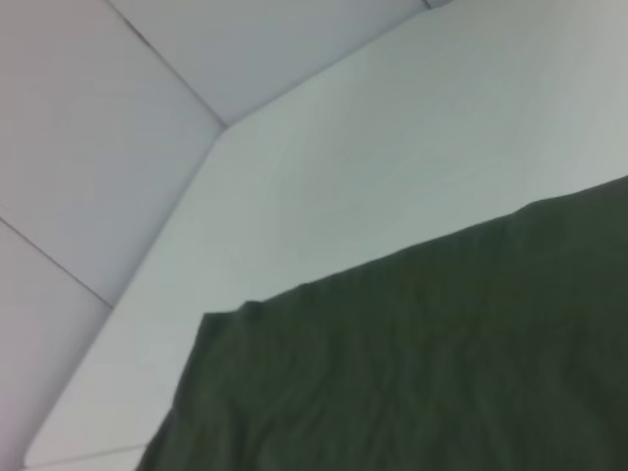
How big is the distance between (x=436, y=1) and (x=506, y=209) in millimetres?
510

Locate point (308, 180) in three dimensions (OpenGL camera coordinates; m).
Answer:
(-0.006, 0.062, -0.872)

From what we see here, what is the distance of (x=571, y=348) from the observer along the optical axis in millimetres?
423

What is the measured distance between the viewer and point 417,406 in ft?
1.564

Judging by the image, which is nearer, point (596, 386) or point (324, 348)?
point (596, 386)

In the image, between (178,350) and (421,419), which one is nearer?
(421,419)

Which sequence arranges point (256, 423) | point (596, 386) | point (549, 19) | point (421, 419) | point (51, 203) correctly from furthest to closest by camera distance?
point (51, 203) → point (549, 19) → point (256, 423) → point (421, 419) → point (596, 386)

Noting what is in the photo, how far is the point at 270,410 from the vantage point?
0.588 metres

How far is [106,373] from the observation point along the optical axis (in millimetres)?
904

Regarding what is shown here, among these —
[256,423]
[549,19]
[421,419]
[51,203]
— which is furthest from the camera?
[51,203]

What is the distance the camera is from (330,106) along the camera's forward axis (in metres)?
0.995

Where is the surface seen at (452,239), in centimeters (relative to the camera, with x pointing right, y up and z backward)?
(10.6, -0.3, -58.2)

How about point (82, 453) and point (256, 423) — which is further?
point (82, 453)

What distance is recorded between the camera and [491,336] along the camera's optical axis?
0.474 meters

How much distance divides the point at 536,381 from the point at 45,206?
772 millimetres

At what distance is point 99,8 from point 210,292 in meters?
0.550

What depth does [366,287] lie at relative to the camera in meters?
0.621

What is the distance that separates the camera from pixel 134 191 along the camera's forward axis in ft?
3.689

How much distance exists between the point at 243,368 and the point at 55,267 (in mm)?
443

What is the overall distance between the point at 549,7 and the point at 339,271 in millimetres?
337

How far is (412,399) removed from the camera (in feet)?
1.591

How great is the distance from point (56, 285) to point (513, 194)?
0.652 m

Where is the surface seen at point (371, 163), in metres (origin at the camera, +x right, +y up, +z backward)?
(0.059, 0.074, -0.789)
